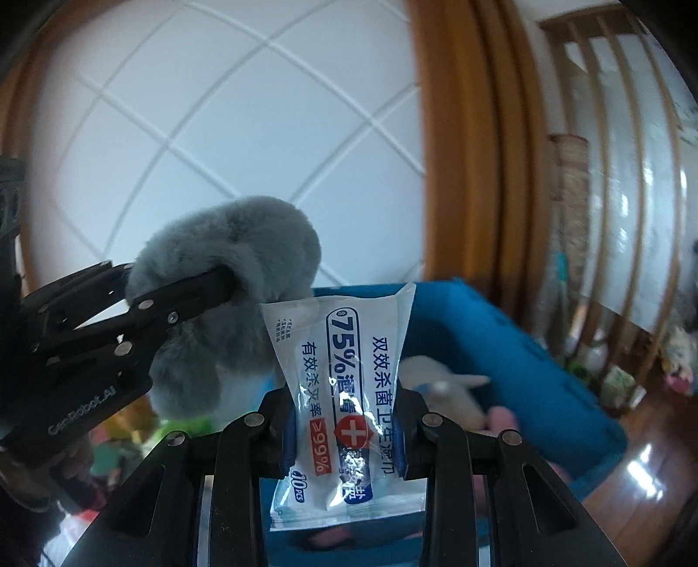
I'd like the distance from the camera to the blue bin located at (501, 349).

42.4 centimetres.

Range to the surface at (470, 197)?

66.6 centimetres.

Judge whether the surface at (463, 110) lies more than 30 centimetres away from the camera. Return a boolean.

True

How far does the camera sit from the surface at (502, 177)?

65.1 centimetres.

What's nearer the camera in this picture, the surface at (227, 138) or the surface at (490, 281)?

The surface at (227, 138).

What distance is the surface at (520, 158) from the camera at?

61.8 centimetres.

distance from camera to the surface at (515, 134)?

58.6 centimetres.

